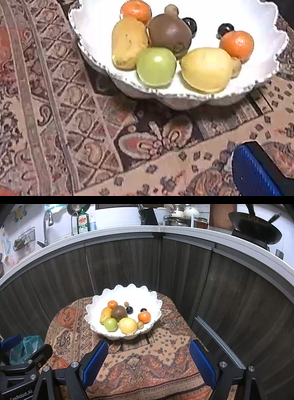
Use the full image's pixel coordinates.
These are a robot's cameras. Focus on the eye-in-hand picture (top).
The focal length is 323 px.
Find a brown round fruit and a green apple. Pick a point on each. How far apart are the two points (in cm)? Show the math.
Brown round fruit: pixel (169, 31), depth ≈ 39.6 cm
Green apple: pixel (155, 66), depth ≈ 36.5 cm
Gap in the image plane ≈ 4.8 cm
Depth gap = 39.6 - 36.5 = 3.1 cm
Distance = sqrt(gap in the image plane^2 + depth gap^2) = sqrt(4.8^2 + 3.1^2) = 5.7 cm
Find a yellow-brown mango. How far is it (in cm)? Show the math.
Pixel: (128, 42)
Edge pixels: (111, 44), (148, 44)
Size in pixels = 148 - 111 = 37 px
True size ≈ 4.6 cm
Depth = focal length * true size / size in pixels = 323 * 4.6 / 37 = 40.2 cm
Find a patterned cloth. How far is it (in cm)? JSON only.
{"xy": [104, 194], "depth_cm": 29.6}
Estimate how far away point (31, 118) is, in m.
0.364
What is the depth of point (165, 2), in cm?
50.0
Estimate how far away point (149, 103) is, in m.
0.380
